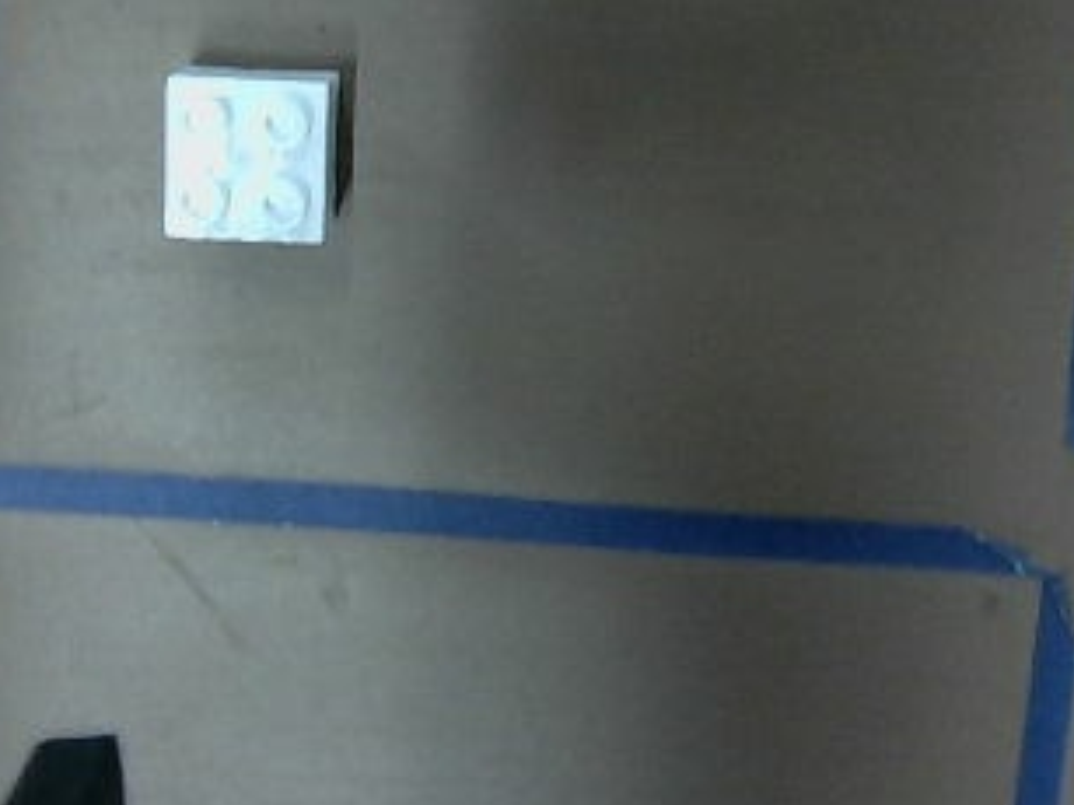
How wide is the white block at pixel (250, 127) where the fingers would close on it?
About 1.3 in, judging by the image.

